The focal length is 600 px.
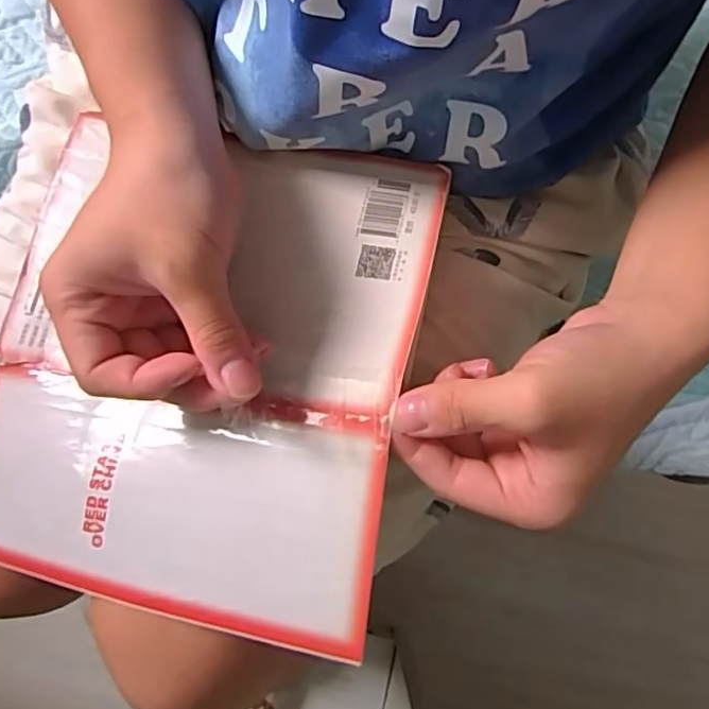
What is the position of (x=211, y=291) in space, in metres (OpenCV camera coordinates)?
(-0.057, -0.026, 0.242)

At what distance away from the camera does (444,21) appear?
8.27 inches

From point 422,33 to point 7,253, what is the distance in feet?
0.890

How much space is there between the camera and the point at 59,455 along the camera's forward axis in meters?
0.301

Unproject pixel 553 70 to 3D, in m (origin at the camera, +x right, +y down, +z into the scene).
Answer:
(0.095, -0.135, 0.274)

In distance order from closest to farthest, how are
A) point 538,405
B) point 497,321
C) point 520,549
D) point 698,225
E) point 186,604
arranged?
point 538,405, point 698,225, point 186,604, point 497,321, point 520,549

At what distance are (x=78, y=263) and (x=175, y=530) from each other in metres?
0.121

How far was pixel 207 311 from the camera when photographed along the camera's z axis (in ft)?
0.790

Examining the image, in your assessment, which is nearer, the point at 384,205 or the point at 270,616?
the point at 270,616

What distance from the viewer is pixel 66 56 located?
37.4cm

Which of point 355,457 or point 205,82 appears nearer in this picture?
point 355,457

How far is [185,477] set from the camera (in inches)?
10.84

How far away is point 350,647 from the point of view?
24.6 centimetres

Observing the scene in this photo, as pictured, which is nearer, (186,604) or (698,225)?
(698,225)

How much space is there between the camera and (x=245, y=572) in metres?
0.259

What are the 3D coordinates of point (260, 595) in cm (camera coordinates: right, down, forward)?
(-3.8, 9.9, 25.5)

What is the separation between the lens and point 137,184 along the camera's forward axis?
241 millimetres

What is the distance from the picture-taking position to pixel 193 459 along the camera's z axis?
0.276 meters

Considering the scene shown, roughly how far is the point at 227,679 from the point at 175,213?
204mm

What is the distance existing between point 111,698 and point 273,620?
75.8 centimetres

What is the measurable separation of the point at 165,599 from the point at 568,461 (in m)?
0.180

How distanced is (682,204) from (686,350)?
0.227ft

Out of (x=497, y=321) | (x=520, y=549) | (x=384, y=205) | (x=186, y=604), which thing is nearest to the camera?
(x=186, y=604)
